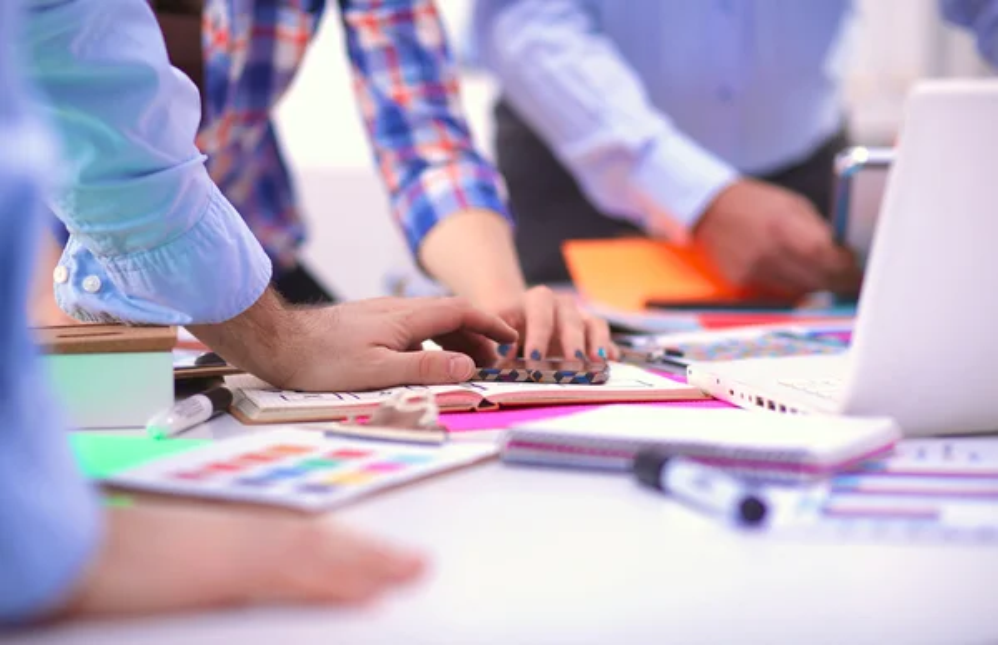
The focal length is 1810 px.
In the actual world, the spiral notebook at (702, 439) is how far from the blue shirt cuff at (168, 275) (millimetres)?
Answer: roughly 326 millimetres
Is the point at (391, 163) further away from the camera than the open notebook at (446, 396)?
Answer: yes
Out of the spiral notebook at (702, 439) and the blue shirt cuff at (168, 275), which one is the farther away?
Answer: the blue shirt cuff
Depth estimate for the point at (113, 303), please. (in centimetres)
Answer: roughly 103.7 centimetres
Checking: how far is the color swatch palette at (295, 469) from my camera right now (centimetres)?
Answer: roughly 84.6 centimetres
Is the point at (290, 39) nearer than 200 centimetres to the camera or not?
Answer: yes
